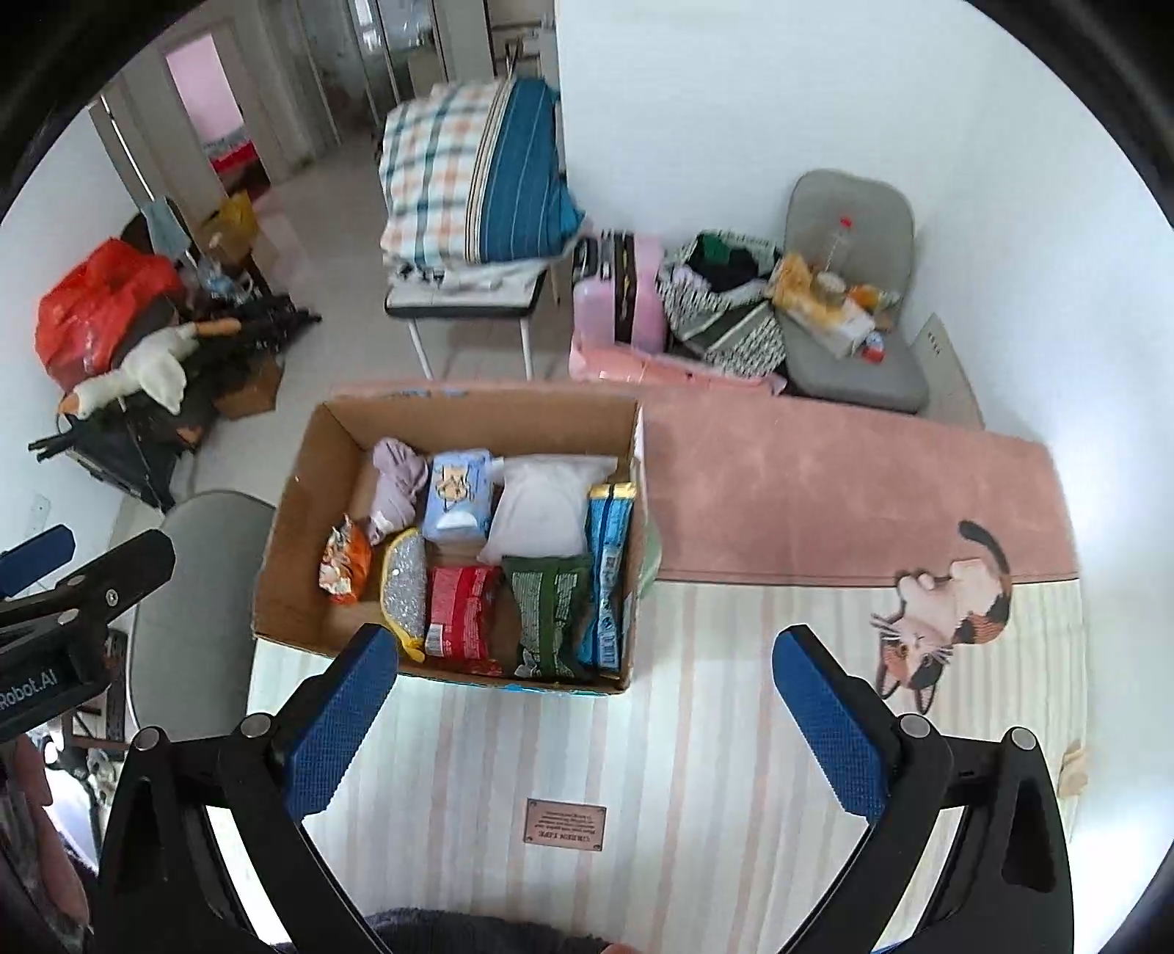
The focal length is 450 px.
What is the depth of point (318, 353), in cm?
160.5
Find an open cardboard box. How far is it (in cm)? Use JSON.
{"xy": [294, 507], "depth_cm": 38.7}
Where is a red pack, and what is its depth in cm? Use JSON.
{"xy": [461, 610], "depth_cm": 39.4}
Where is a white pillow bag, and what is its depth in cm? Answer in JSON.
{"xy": [547, 507], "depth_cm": 40.5}
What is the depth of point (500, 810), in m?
0.346
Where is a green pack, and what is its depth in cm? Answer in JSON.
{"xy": [551, 617], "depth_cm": 36.4}
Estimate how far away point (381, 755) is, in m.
0.368
